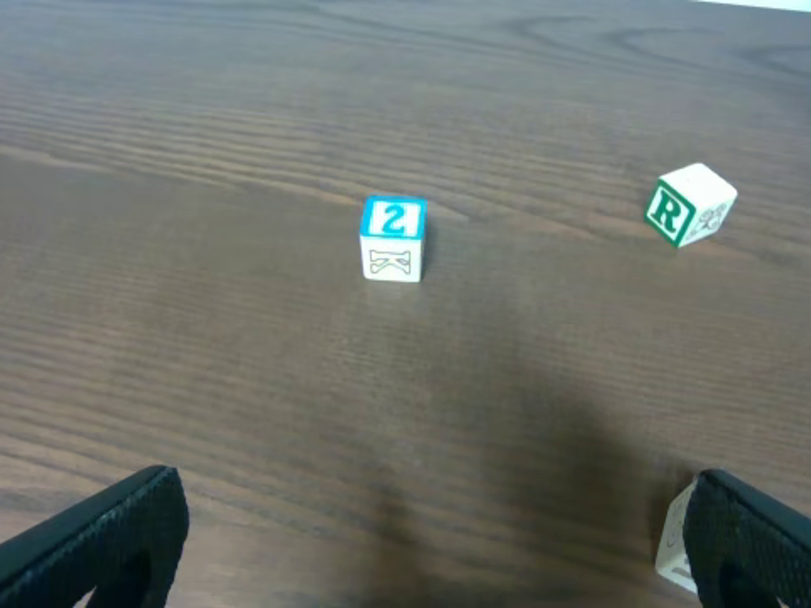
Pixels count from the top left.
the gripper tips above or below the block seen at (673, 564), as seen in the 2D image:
Above
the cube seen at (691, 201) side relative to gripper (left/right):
Right
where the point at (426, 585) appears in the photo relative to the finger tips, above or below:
Below
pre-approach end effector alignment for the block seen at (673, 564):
Right 85 millimeters, then down 92 millimeters
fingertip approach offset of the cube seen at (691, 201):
205 millimeters
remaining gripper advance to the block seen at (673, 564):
60 millimeters
